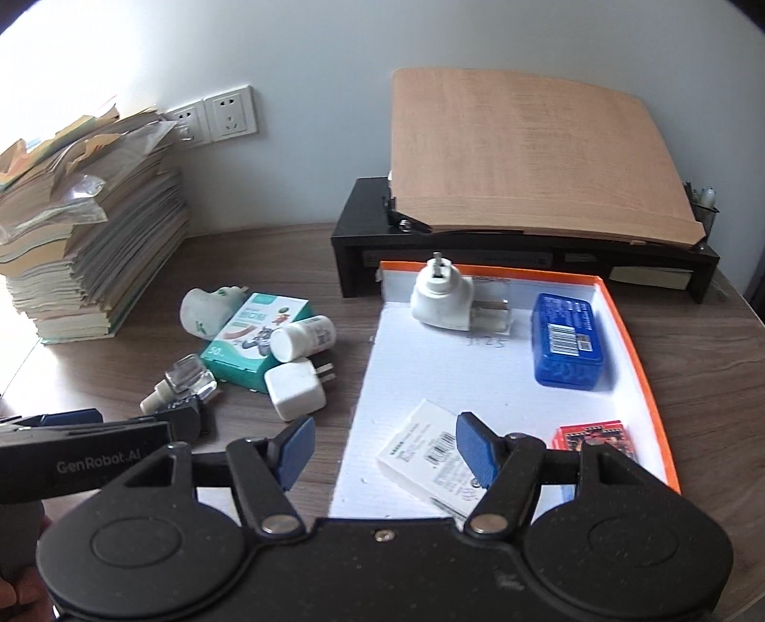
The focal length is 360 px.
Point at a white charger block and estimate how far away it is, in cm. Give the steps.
Location: (296, 389)
Edges: (271, 398), (319, 379)
Apparent size = sqrt((319 - 271)^2 + (398 - 379)^2) = 52 px
True size: about 4.1 cm
Distance = focal length * true size / apparent size = 360 * 4.1 / 52 = 28.4 cm
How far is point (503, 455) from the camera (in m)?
0.090
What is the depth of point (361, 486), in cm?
23.1
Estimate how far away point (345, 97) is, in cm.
42.4
